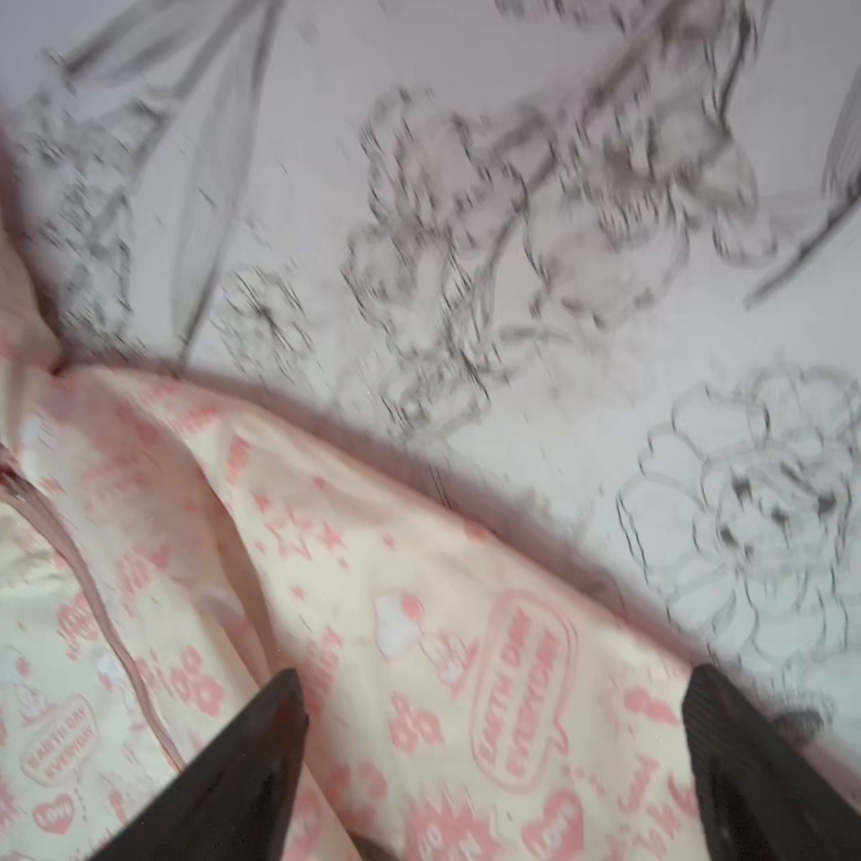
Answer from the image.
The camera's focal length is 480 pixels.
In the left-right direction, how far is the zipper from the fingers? That's 30.1cm left.
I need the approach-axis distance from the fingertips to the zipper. Looks like 18.6cm.
